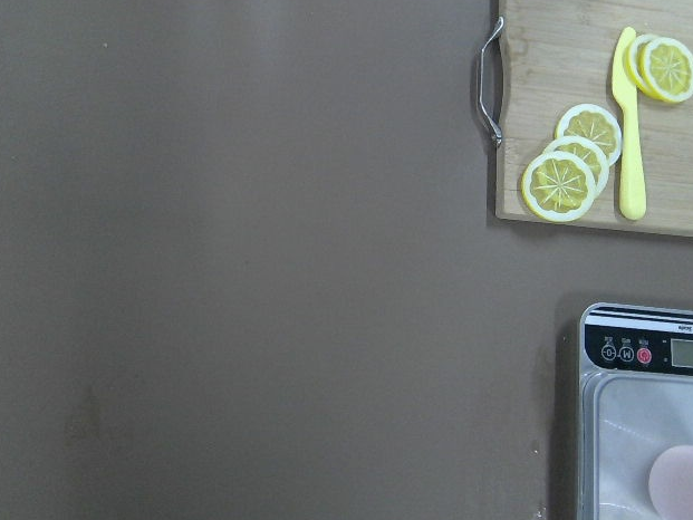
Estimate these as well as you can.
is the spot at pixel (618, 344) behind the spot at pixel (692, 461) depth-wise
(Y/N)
Y.
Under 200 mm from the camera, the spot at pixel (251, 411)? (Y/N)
N.
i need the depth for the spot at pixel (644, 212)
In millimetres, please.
420
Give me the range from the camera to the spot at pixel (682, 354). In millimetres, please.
403
